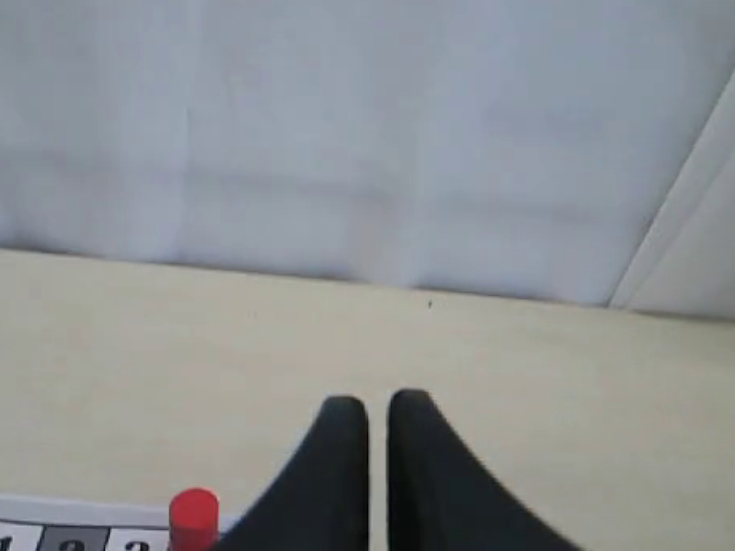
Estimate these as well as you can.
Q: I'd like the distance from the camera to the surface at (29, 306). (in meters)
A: about 0.755 meters
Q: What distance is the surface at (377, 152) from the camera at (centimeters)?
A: about 75.9 centimeters
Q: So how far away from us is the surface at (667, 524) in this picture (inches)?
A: about 25.9 inches
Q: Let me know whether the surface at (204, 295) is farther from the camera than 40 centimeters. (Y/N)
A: Y
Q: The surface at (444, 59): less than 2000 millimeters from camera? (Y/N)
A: Y
